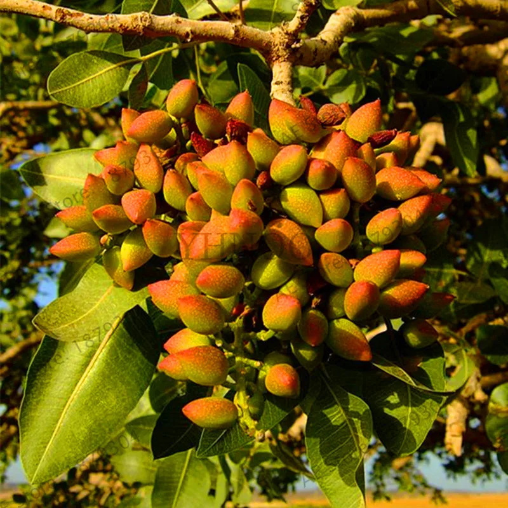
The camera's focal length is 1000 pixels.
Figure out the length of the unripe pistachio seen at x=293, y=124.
Around 25 mm long.

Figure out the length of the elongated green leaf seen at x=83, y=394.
Around 86 mm long.

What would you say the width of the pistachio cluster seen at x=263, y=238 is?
I'd put it at 164 mm.

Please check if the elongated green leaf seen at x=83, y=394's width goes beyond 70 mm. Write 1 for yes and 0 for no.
0

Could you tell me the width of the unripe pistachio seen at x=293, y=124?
About 16 mm across.

